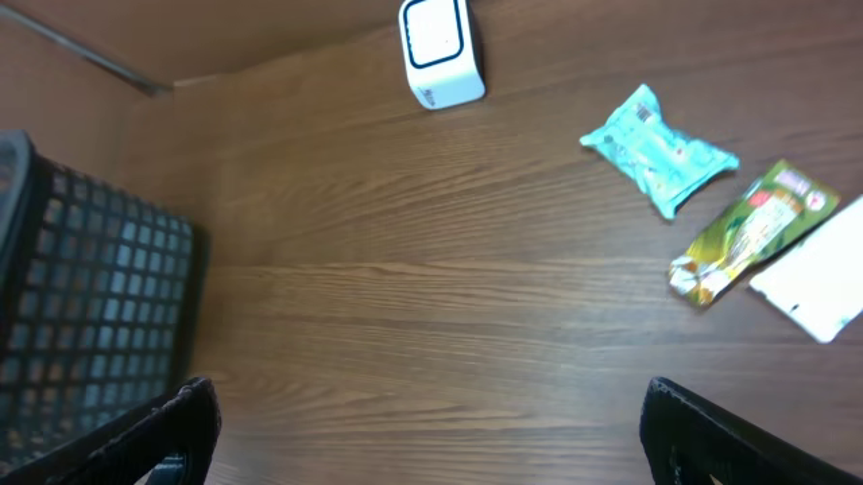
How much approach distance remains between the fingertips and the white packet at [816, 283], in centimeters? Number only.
24.1

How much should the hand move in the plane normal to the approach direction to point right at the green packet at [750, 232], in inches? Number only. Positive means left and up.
(-10.5, -2.9)

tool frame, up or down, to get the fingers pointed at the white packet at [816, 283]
down

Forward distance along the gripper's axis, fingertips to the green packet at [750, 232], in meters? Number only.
0.262

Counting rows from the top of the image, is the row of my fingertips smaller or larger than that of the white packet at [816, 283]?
larger

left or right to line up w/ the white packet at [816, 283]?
right

